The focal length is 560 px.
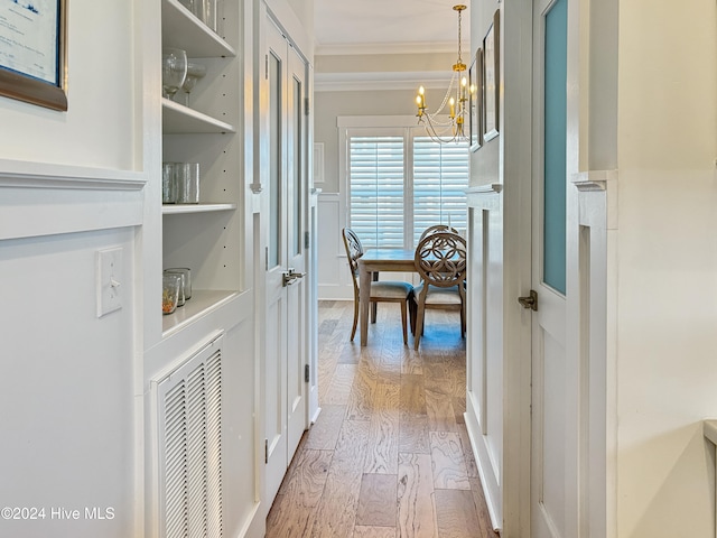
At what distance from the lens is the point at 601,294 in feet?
3.45

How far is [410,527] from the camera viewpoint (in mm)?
2137

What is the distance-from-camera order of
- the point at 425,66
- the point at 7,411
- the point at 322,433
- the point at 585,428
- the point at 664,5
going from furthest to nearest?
the point at 425,66 > the point at 322,433 > the point at 585,428 > the point at 664,5 > the point at 7,411

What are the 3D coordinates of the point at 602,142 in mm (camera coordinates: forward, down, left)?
(1075, -240, -464)

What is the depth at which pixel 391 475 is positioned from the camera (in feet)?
8.39

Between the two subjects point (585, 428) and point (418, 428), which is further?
point (418, 428)

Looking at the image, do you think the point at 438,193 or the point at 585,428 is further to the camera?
the point at 438,193

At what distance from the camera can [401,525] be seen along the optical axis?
2.15 metres

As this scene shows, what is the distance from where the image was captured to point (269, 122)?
2225 mm

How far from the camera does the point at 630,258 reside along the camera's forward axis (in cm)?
101

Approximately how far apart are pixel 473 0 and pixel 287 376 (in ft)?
6.75

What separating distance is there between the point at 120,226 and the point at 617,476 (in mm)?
1015

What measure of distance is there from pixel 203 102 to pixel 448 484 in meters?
1.85

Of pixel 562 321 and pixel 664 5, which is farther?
pixel 562 321

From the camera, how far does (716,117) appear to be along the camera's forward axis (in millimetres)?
995

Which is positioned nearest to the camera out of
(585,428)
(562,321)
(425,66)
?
(585,428)

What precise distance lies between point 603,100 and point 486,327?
5.00 ft

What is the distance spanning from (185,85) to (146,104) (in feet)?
2.03

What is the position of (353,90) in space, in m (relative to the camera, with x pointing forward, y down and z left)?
(6.75, -2.13, 0.06)

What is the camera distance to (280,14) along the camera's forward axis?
7.45ft

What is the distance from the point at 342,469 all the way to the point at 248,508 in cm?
78

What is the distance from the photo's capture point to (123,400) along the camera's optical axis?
1072 mm

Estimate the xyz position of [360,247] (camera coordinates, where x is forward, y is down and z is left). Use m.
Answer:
(5.93, -0.23, -0.02)
